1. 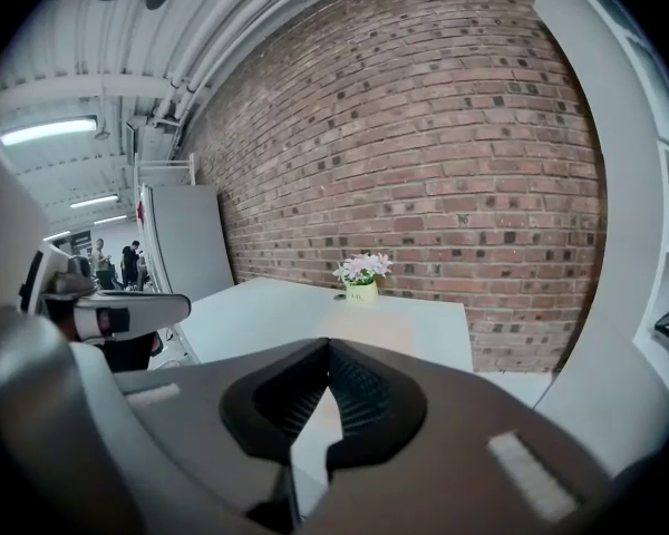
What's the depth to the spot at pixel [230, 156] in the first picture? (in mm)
973 mm
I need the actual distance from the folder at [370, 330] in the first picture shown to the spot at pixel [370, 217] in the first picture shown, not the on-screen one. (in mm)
413 mm
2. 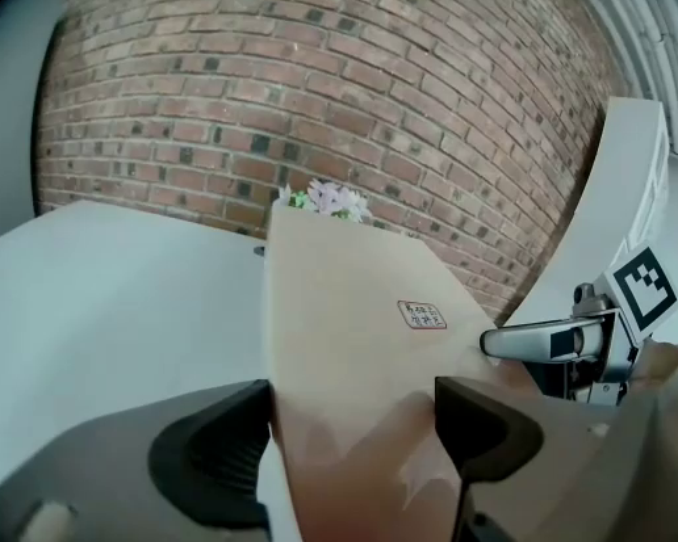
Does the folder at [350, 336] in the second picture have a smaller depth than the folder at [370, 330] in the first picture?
Yes
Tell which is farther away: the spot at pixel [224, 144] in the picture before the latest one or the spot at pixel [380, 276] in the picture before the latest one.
The spot at pixel [224, 144] in the picture before the latest one
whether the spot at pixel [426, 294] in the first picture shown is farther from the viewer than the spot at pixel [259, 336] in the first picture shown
Yes
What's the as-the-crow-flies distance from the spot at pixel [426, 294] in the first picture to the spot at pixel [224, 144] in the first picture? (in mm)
1662 mm
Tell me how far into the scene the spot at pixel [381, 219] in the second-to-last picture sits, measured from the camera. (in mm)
615 mm
